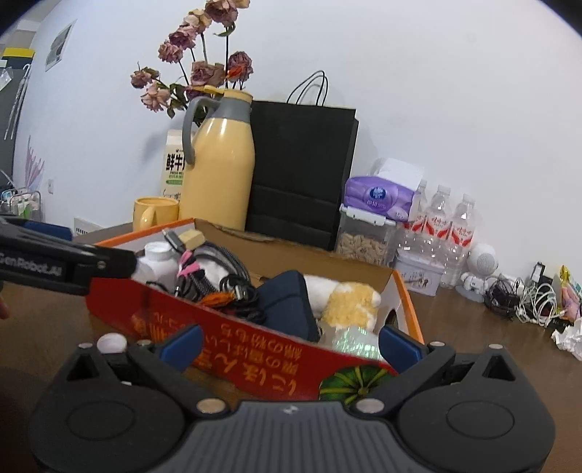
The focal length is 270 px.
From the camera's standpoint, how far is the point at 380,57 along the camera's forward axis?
1.643ft

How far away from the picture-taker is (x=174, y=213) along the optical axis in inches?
19.11

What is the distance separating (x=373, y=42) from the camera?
491 mm

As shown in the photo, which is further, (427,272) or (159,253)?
(427,272)

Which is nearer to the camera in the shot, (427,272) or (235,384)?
(235,384)

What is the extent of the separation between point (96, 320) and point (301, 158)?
0.473 m

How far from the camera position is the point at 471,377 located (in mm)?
63

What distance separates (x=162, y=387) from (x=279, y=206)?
53.4 cm

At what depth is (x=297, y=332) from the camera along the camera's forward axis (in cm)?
20.3

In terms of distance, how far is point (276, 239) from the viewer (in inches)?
15.41

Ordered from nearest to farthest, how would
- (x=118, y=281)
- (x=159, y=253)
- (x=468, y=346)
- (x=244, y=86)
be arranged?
(x=118, y=281) < (x=159, y=253) < (x=468, y=346) < (x=244, y=86)

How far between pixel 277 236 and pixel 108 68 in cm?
113.0

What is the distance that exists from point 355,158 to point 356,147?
2.6cm

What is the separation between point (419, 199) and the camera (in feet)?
1.588

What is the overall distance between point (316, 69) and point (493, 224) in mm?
586

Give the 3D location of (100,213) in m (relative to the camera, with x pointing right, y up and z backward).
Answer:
(-0.823, 0.211, -0.933)

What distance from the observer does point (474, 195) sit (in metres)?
0.525

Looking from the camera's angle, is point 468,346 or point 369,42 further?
point 369,42

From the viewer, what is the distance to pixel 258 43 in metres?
0.575

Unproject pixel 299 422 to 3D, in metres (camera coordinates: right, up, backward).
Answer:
(0.002, -0.034, -0.051)

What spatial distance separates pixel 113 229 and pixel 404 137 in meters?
0.697

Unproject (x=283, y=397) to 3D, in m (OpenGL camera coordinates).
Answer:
(-0.006, -0.103, -0.189)

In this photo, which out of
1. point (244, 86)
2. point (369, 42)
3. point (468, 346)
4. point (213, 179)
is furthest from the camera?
point (244, 86)
